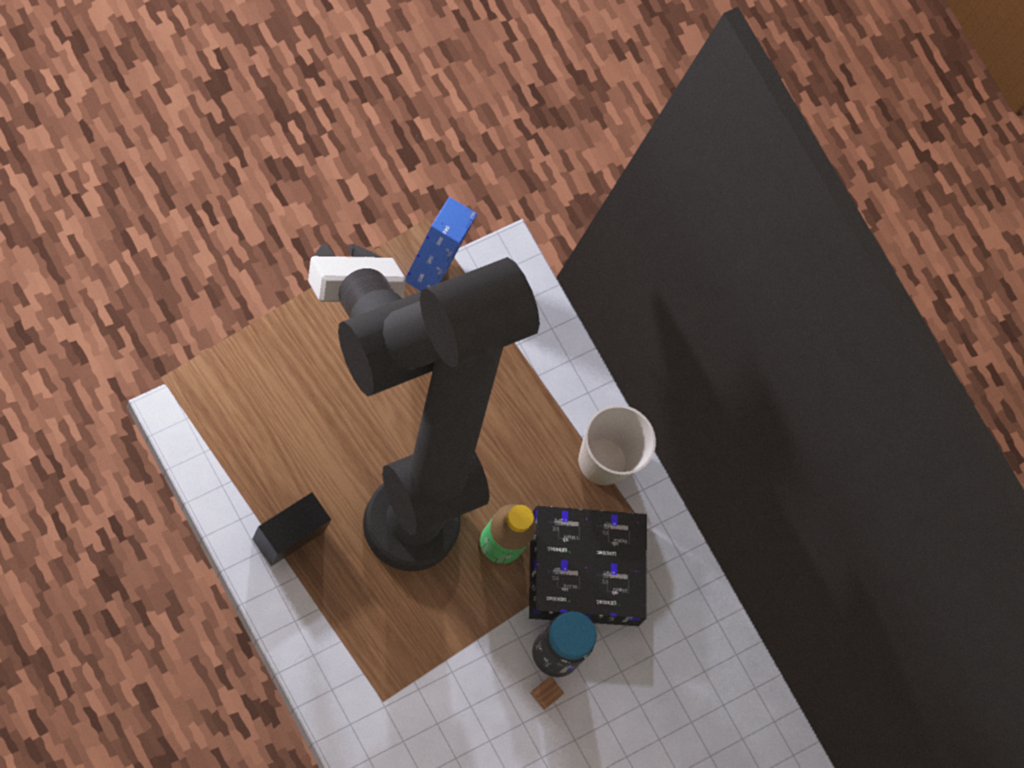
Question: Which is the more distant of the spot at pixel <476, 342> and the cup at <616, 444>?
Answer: the cup at <616, 444>

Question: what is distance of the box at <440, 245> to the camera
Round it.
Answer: 3.7 m

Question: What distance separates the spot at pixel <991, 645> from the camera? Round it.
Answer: 3.7 m

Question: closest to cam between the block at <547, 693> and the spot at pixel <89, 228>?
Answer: the block at <547, 693>

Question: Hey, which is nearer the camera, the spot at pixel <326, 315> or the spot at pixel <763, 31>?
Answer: the spot at pixel <326, 315>

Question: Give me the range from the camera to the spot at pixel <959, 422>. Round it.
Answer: 3.5 m

